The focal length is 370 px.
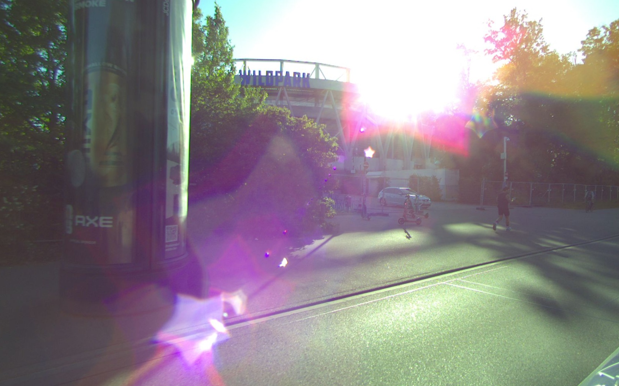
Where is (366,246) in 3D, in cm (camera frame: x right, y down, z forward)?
(143, 129, 925)

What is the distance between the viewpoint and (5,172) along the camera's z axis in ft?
22.8

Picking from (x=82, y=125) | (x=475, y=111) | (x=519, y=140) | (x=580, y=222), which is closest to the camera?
(x=82, y=125)

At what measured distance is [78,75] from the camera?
4.39 m

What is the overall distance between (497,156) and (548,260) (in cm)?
3162

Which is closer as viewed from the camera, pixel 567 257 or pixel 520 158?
pixel 567 257

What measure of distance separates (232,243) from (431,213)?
543 inches

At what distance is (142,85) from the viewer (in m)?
4.40

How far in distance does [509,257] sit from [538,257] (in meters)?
0.68

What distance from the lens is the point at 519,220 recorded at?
58.2 feet

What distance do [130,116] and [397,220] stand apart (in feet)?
44.1

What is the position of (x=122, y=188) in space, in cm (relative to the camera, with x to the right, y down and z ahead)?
(-219, -4, 433)

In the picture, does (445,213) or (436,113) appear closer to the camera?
(445,213)

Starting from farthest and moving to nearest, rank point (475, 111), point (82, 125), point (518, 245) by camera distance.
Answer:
1. point (475, 111)
2. point (518, 245)
3. point (82, 125)

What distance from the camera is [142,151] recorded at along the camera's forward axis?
439 centimetres

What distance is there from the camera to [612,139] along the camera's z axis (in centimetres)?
5052

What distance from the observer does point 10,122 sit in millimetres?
7231

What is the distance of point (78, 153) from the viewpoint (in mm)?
4347

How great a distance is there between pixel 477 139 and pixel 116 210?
1875 inches

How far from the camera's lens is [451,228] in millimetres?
13481

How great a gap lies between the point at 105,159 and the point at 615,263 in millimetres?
9770

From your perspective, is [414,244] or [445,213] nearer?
[414,244]

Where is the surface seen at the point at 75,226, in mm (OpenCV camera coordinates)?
(-2749, 380, 4360)
